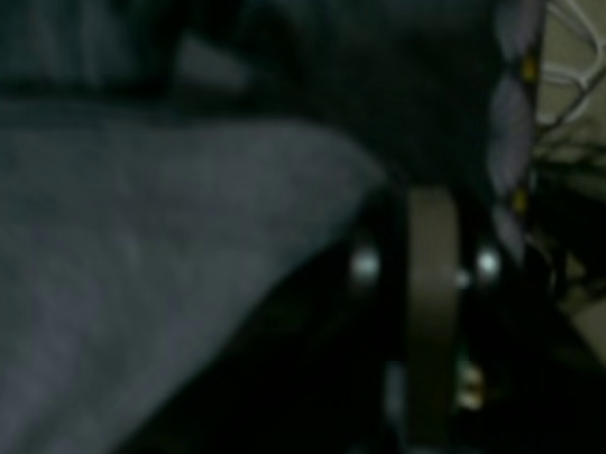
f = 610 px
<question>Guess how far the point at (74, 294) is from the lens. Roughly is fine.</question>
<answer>17 cm</answer>
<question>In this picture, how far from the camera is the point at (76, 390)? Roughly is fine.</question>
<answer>18 cm</answer>
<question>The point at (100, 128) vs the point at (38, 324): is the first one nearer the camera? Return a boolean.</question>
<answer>True</answer>
